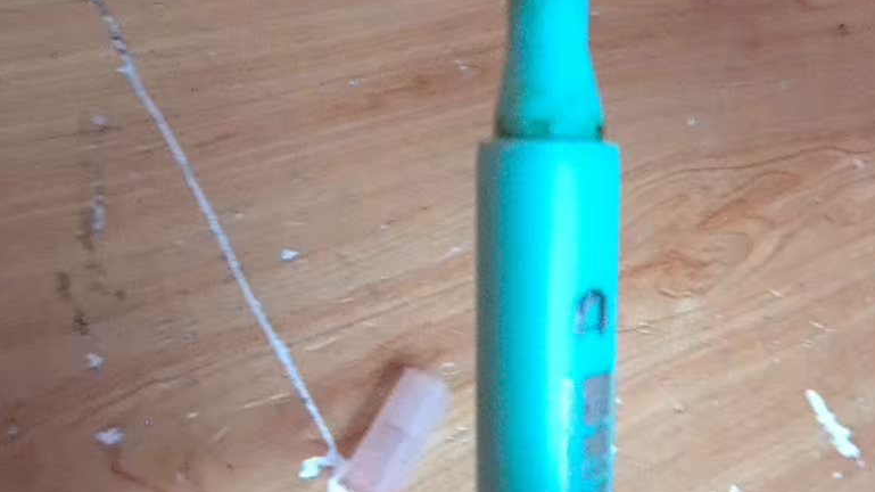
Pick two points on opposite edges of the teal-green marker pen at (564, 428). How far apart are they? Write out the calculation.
Physical size: about 1.4 cm
Opposite edges: (477, 428), (612, 428)
Size in pixels = 612 - 477 = 135 px
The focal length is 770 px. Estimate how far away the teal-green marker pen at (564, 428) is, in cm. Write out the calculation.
Depth = focal length * physical size / size in pixels = 770 * 1.4 / 135 = 8.0 cm
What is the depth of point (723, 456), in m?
0.257
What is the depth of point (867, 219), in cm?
30.7
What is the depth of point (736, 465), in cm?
25.8
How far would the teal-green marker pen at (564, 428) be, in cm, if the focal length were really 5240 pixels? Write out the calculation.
Depth = focal length * physical size / size in pixels = 5240 * 1.4 / 135 = 54.3 cm
